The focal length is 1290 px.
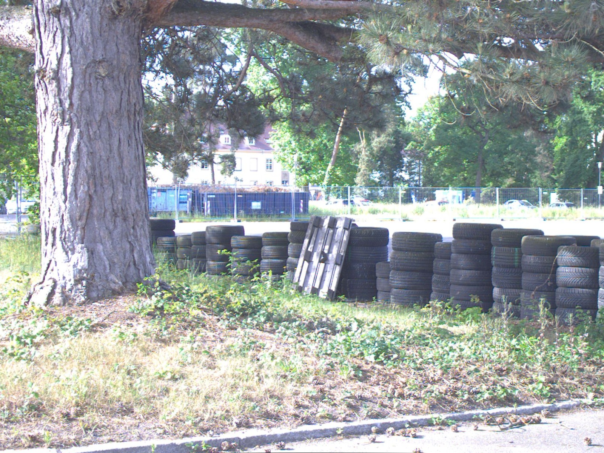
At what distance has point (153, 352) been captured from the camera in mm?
9261

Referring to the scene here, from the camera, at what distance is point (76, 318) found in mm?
10470

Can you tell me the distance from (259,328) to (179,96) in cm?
806

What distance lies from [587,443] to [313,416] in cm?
171

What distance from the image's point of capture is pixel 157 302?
10751 millimetres

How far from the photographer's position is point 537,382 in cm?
932

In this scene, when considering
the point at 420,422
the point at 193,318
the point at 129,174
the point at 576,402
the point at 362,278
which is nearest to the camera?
the point at 420,422

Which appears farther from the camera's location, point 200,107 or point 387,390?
point 200,107

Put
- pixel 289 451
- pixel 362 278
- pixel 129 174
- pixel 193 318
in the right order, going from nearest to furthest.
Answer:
pixel 289 451
pixel 193 318
pixel 129 174
pixel 362 278

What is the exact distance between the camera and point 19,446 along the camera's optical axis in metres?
7.13

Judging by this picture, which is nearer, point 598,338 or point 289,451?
point 289,451

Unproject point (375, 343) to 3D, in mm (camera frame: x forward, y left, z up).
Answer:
(10432, -589, -935)

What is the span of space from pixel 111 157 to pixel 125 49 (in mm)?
918

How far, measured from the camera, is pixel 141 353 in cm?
929

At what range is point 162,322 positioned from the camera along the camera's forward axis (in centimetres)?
1028

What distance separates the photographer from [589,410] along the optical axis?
8.88 meters

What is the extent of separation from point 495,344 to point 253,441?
3.87 meters

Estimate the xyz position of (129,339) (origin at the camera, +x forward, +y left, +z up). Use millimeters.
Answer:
(9481, 1262, -826)

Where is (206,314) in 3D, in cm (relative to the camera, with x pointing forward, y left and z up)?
(1042, 77, -71)

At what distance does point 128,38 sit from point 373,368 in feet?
12.1

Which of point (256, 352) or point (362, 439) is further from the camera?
point (256, 352)

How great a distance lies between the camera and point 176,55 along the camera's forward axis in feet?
57.3

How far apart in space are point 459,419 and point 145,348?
7.93ft
